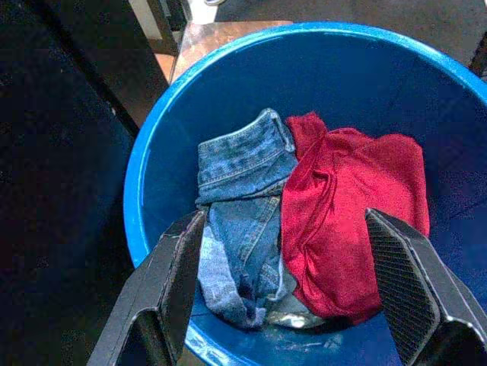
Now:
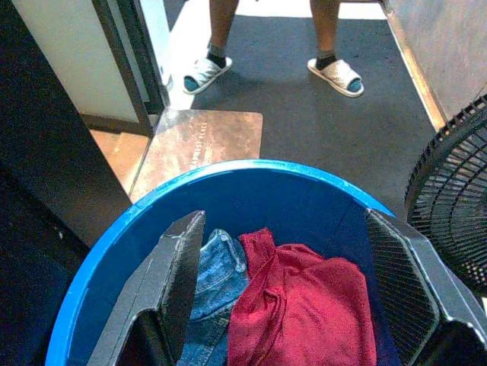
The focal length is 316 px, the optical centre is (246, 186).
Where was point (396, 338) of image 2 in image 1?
on the gripper
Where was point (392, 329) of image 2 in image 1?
on the gripper
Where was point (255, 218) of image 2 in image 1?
[302, 99]
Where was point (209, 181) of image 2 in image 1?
[256, 50]
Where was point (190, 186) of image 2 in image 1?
[237, 56]
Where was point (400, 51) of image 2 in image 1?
out of view
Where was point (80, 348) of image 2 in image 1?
[148, 202]
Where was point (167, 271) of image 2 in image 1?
on the gripper
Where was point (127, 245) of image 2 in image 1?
[179, 116]
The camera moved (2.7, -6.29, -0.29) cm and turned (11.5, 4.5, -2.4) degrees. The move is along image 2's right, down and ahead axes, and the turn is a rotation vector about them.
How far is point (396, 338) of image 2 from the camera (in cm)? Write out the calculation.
In image 1: it moves with the camera, so can't triangulate
Estimated depth ≈ 8.5 cm
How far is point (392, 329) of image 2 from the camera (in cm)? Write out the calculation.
In image 1: it moves with the camera, so can't triangulate
Estimated depth ≈ 8.9 cm
